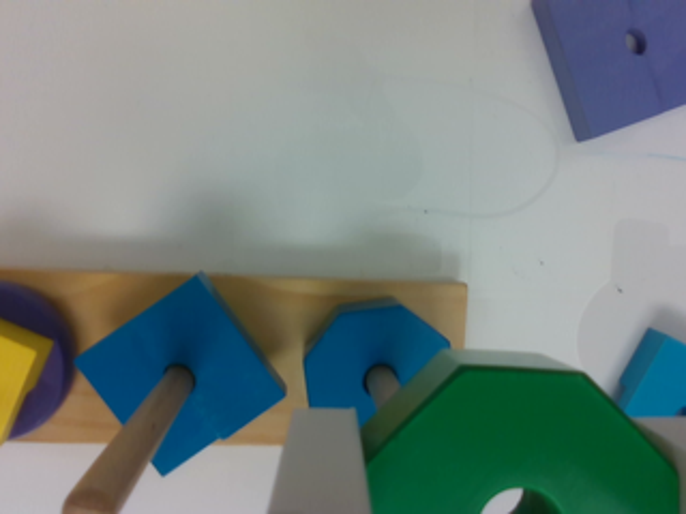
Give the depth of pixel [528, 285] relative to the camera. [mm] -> 358 millimetres
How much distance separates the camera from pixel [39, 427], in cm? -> 32.1 centimetres
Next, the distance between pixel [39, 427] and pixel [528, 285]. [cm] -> 25.9 centimetres
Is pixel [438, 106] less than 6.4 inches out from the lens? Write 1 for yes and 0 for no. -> 0
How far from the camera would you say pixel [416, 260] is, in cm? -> 35.4 centimetres
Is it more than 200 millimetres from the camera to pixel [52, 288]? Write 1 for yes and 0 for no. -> 1
